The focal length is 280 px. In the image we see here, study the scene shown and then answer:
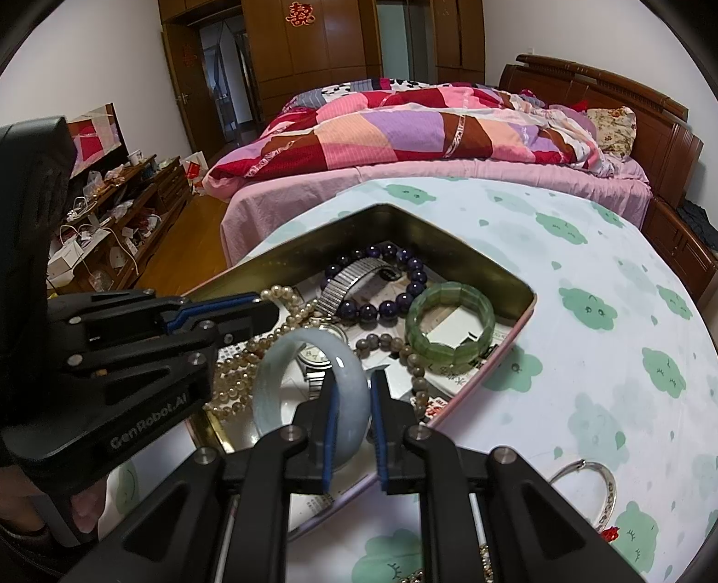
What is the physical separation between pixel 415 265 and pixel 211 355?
16.6cm

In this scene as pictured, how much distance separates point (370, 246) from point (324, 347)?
13.6cm

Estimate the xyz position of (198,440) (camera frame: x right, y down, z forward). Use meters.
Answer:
(-0.072, 0.066, 0.099)

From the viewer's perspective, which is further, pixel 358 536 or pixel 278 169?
pixel 278 169

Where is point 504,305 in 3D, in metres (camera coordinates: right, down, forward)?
(0.101, 0.008, 0.176)

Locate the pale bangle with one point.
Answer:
(313,389)

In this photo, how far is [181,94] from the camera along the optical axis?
6.733 ft

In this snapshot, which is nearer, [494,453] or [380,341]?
[494,453]

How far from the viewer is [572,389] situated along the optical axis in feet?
0.471

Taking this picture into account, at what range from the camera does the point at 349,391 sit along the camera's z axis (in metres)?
0.105

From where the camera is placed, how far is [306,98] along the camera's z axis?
1440 mm

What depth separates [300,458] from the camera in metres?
0.068

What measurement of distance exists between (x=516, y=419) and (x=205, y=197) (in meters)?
2.414

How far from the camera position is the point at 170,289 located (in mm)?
1182

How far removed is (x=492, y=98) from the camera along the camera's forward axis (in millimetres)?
1017

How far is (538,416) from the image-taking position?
13.6 centimetres

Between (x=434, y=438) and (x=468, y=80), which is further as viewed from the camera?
(x=468, y=80)

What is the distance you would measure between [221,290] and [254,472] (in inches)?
5.49
